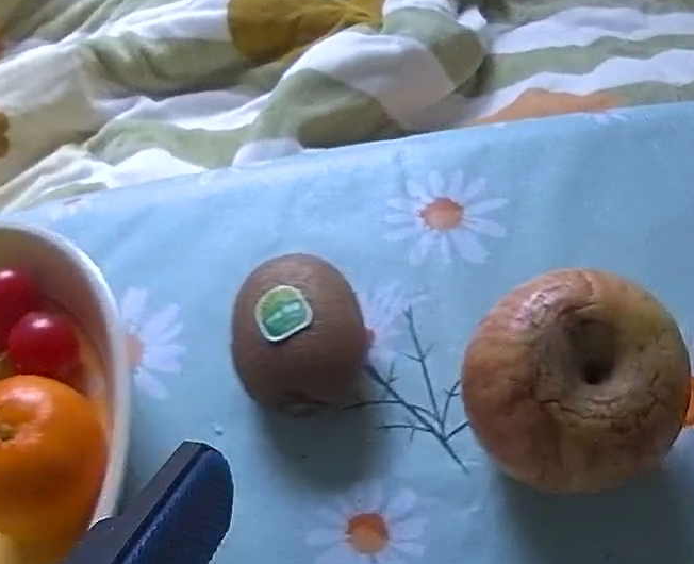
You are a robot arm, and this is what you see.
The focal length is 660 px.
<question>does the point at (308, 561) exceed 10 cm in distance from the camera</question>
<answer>Yes</answer>
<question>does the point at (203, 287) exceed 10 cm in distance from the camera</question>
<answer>Yes</answer>
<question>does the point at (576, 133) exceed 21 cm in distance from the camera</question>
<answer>Yes</answer>
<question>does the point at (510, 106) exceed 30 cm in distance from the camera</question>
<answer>Yes</answer>
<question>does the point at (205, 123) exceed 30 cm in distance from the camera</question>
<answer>Yes</answer>
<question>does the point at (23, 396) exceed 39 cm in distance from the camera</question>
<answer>No</answer>
